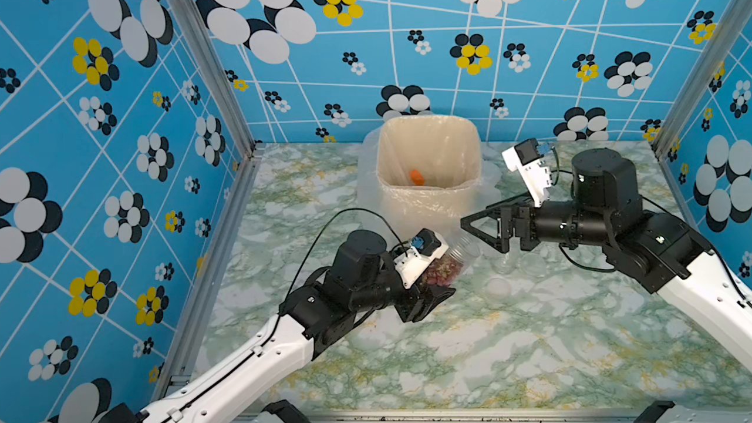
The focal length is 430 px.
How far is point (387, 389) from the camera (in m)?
0.827
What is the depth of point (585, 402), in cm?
80.9
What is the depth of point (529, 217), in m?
0.565
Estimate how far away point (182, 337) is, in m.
0.940
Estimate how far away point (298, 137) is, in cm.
126.3
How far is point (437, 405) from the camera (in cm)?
80.9
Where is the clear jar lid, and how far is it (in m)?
(497, 286), 0.960 m
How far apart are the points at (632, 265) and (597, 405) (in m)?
0.467
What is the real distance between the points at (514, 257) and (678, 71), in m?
0.620
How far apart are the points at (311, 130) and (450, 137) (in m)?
0.478
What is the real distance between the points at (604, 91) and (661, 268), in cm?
77.1
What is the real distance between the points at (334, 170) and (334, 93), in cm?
20.5
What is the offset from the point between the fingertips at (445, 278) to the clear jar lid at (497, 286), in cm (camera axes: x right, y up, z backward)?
12.5, -6.4, -20.6
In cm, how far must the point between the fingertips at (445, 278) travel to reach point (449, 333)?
20.3
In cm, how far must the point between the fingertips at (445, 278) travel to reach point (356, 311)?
20.5
